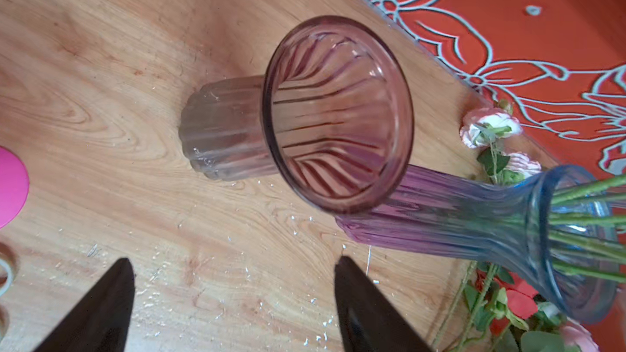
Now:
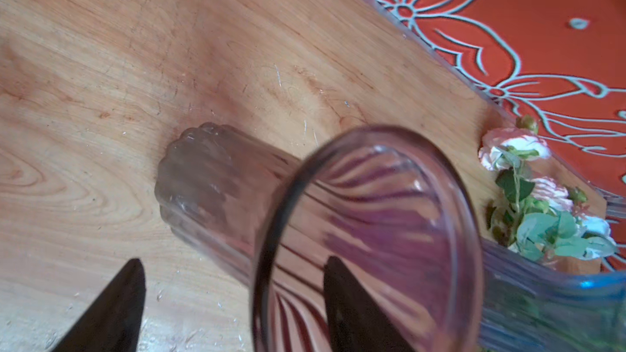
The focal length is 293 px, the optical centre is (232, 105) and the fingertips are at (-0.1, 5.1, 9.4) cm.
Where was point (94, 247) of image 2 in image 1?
[128, 178]
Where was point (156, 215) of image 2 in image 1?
[178, 157]
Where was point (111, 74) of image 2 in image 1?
[144, 41]
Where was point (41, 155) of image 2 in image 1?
[89, 100]
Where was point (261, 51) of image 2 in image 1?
[265, 30]
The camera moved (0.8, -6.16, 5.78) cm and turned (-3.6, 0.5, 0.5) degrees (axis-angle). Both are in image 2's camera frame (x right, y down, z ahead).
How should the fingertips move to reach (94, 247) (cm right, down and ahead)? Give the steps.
Same point in image 1: (128, 178)
Lens distortion: small
With the camera's turn undone = (128, 178) rotated by (3.6, -0.5, -0.5) degrees = (127, 160)
Shift in y = 160 − 247 = -87 px
Pixels from centre = 160 − 105 = 55 px
Depth = (focal length × move down − pixels from centre × move ahead) / shift = (293 × (-6.16) − 55 × 5.78) / (-87) = (-1804.88 − 317.9) / (-87) = -2122.78 / (-87) = 24.4 cm
Right of the camera ≈ -11.5 cm
Down from the camera ≈ 11.2 cm
Offset = (right, down, depth) − fingertips = (-11.5, 11.2, 24.4) − (-0.1, 5.1, 9.4) = (-11.4, 6.1, 15.0) cm
Between the fingers? no
